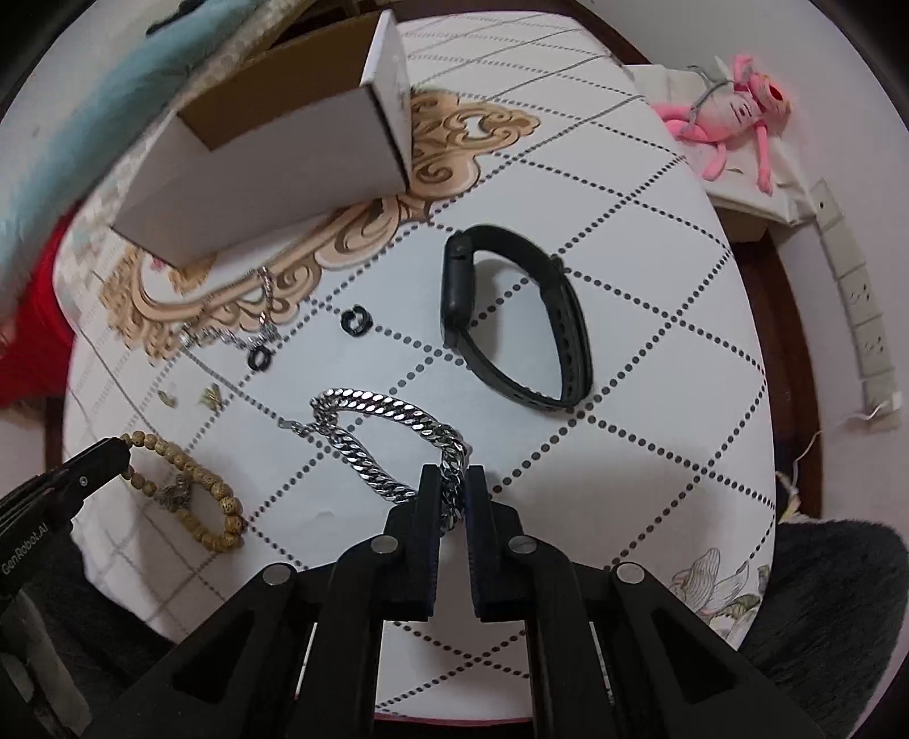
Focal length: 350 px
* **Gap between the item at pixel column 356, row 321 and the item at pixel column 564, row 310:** 1.6 inches
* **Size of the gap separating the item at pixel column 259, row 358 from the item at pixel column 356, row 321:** 1.6 inches
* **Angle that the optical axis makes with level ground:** 75 deg
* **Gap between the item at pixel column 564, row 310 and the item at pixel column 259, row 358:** 3.6 inches
